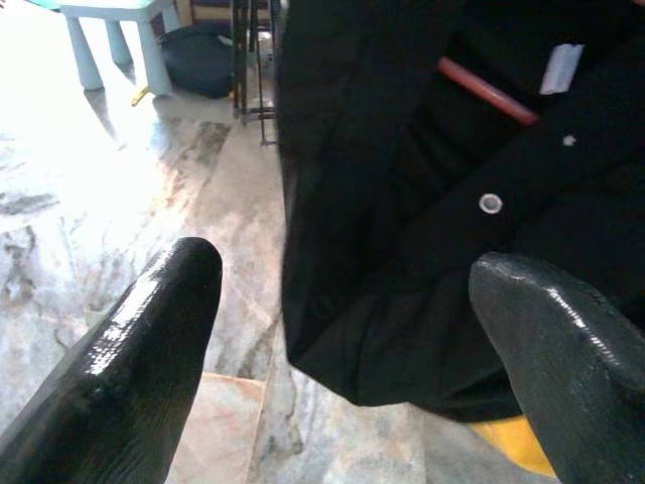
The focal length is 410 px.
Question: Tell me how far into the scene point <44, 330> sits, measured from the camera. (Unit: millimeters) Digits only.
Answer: 836

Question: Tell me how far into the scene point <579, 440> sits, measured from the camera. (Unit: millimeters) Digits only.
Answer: 64

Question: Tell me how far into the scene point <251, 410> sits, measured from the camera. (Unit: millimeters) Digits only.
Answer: 764

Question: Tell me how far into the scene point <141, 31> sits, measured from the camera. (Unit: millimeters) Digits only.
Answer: 1336

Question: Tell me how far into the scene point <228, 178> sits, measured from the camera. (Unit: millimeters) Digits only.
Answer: 1189

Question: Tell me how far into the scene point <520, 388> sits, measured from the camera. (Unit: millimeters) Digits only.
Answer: 83

